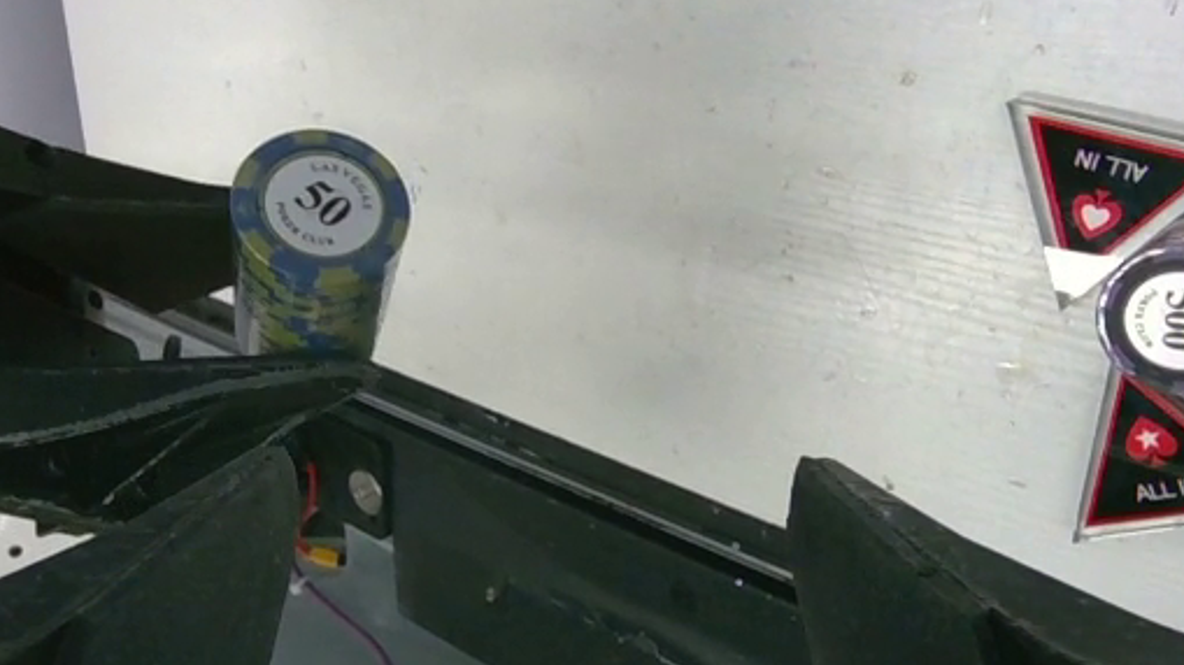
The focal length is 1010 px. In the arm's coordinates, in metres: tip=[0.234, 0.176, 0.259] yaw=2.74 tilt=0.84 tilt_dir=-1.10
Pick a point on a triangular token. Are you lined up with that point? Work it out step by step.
Triangular token: pixel (1173, 473)
Going straight down, the gripper lands at: (1047, 186)
Gap right in the image ≈ 0.054 m
Gap up in the image ≈ -0.086 m
Image right, in the arm's axes = (cos(yaw), sin(yaw)) = (cos(2.74), sin(2.74)) = (-0.920, 0.391)
Image up, in the arm's axes = (-sin(yaw), cos(yaw)) = (-0.391, -0.920)
Move = gap right * image right + gap up * image up = 0.054 * (-0.920, 0.391) + (-0.086) * (-0.391, -0.920) = (-0.016, 0.100) m
New position = tip + move = (0.234, 0.176) + (-0.016, 0.100) = (0.218, 0.276) m
Length of the move = sqrt((-0.016)^2 + 0.100^2) = 0.101 m
Lined up (within 0.02 m)? 0.101 >= 0.02, so no
